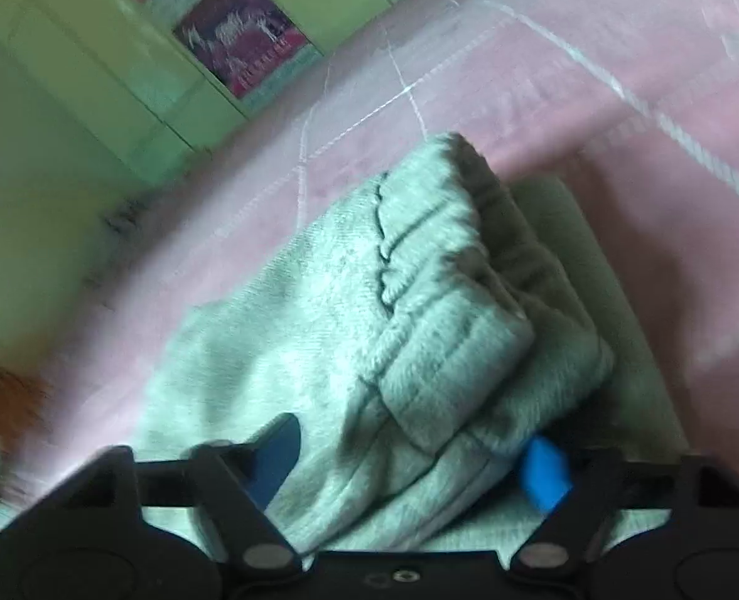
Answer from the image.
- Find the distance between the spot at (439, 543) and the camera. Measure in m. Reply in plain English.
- Looks like 0.12 metres.
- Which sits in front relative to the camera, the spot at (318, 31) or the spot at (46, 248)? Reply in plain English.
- The spot at (46, 248).
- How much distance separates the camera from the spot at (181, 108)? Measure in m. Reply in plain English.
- 1.79 metres from the camera.
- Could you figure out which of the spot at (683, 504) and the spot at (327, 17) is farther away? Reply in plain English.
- The spot at (327, 17) is more distant.
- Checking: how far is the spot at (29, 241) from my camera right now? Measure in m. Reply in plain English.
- The camera is 1.26 metres from the spot at (29, 241).
